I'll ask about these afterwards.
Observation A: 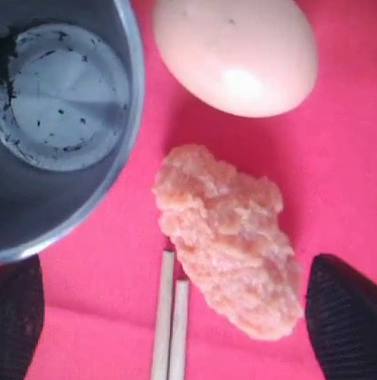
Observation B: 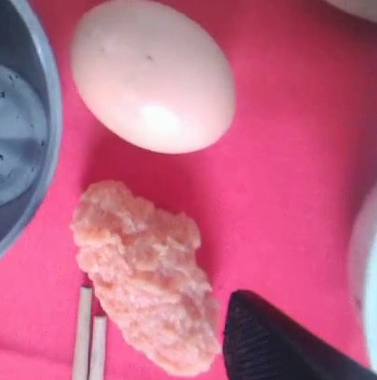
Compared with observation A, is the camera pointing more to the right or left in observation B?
right
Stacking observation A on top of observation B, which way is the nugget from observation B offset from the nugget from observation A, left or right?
left
